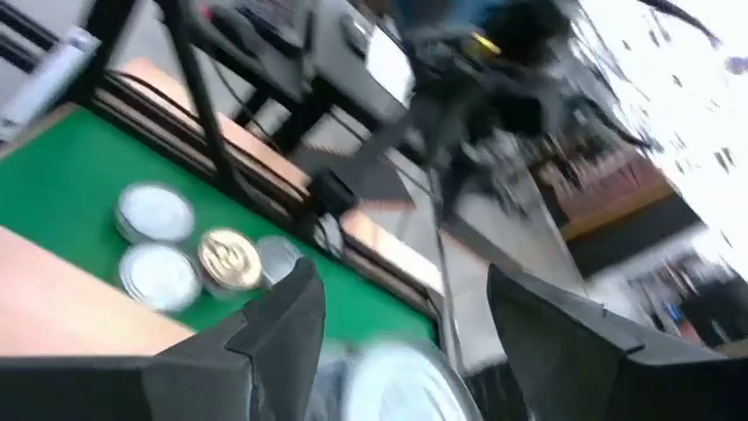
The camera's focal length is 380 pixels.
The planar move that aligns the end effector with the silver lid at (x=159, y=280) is twenty-six centimetres to the left and sixteen centimetres down.
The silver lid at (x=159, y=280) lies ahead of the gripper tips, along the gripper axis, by twenty-seven centimetres.
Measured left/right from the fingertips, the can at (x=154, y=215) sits twenty-eight centimetres to the left.
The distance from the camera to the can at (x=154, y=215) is forty-six centimetres.
